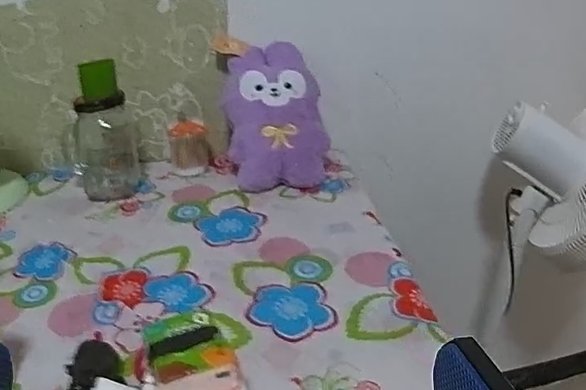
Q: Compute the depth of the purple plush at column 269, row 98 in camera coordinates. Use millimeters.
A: Roughly 668 millimeters from the viewpoint.
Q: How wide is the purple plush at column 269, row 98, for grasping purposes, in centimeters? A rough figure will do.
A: The purple plush at column 269, row 98: about 12 centimeters.
